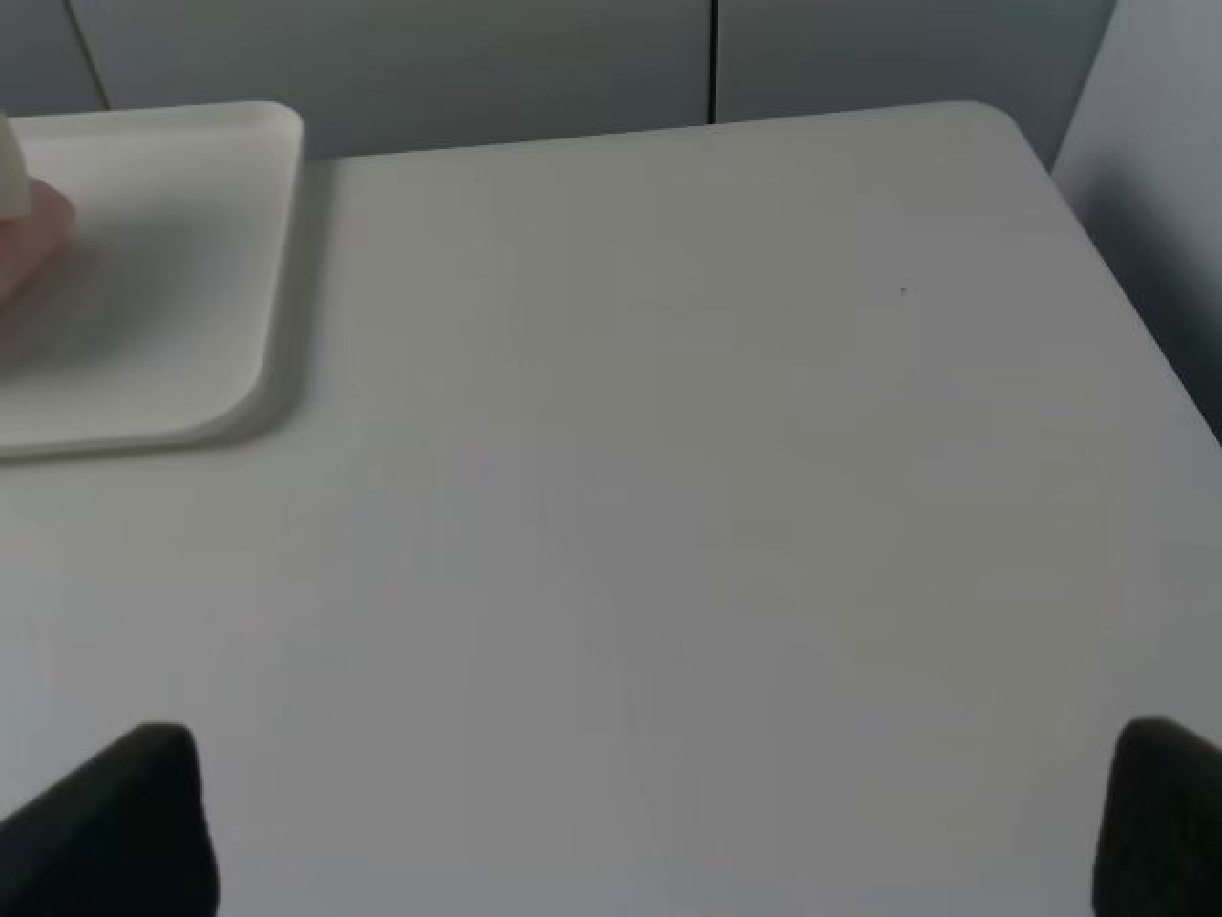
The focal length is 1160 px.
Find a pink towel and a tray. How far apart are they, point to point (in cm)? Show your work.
Pink towel: at (29, 237), depth: about 58.1 cm
Tray: at (174, 308), depth: about 56.5 cm
Gap in the image plane: about 8.5 cm
Depth gap = 58.1 - 56.5 = 1.6 cm
Distance = sqrt(gap in the image plane^2 + depth gap^2) = sqrt(8.5^2 + 1.6^2) = 8.6 cm
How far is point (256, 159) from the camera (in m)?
0.64
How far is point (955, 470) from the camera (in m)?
0.49
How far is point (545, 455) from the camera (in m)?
0.50
